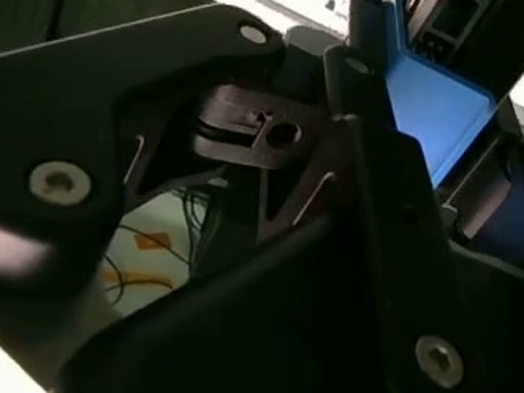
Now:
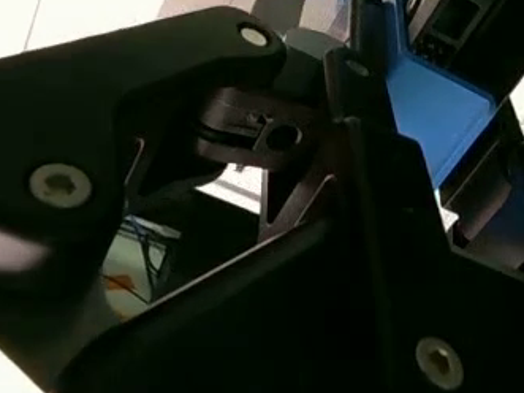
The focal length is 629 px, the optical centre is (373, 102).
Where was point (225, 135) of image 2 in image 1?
on the gripper
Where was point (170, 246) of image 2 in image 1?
[215, 196]
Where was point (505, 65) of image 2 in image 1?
moved
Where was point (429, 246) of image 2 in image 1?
on the gripper
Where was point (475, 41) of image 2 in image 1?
moved
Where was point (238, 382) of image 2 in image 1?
on the gripper
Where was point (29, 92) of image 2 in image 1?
on the gripper
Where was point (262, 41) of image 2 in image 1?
on the gripper
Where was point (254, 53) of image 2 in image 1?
on the gripper
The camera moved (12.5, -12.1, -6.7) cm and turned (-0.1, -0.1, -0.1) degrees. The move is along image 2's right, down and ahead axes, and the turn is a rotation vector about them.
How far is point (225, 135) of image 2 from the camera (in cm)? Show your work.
Match in image 1: it moves with the camera, so can't triangulate
Depth ≈ 10.7 cm
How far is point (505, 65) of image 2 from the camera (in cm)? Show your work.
Match in image 1: it moved, so can't triangulate
Depth ≈ 13.7 cm
